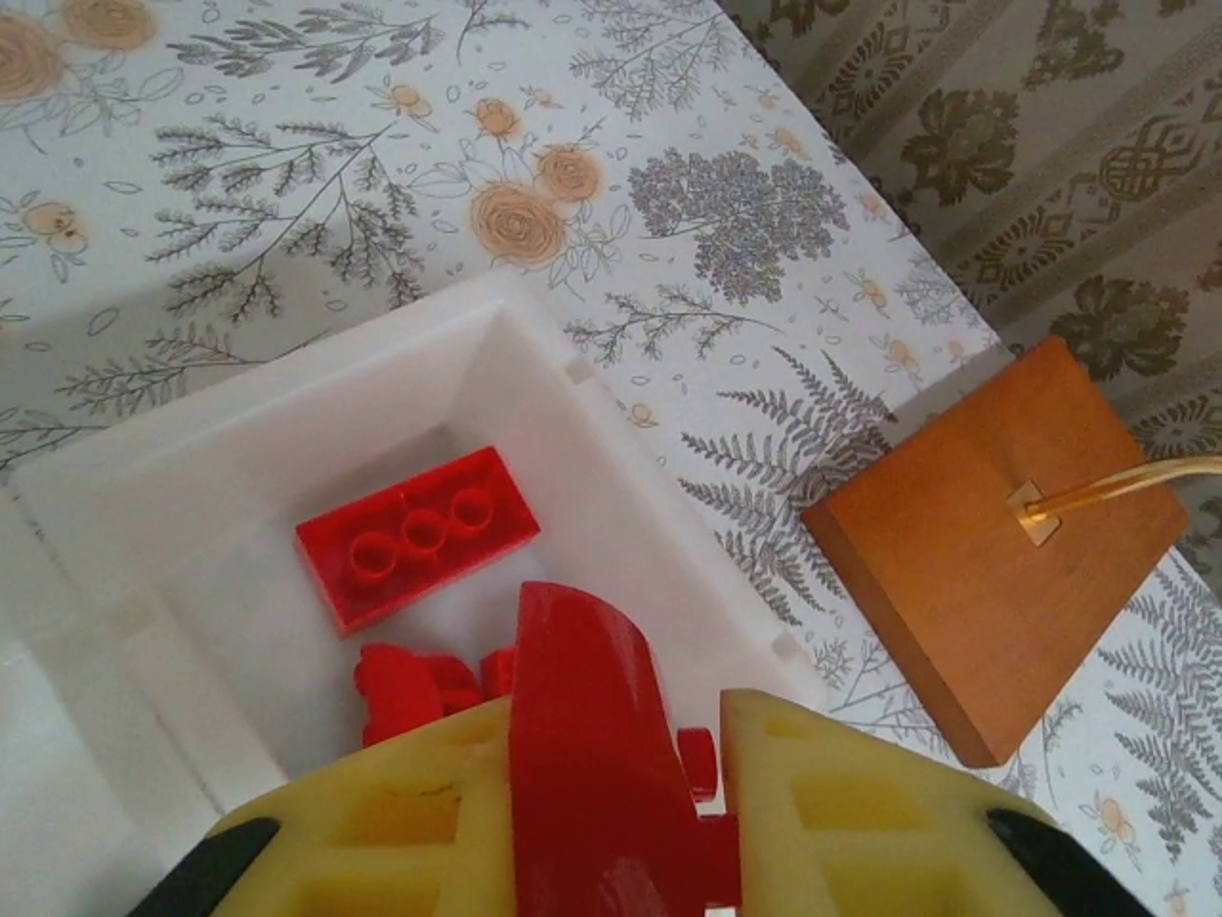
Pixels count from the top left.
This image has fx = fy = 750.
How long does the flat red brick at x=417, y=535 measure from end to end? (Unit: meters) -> 0.06 m
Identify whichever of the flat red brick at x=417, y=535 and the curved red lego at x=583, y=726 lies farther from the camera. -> the flat red brick
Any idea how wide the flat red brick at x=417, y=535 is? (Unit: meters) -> 0.03 m
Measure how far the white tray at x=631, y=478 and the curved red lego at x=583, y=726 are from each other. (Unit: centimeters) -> 12 cm
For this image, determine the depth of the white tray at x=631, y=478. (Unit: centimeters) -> 19 cm
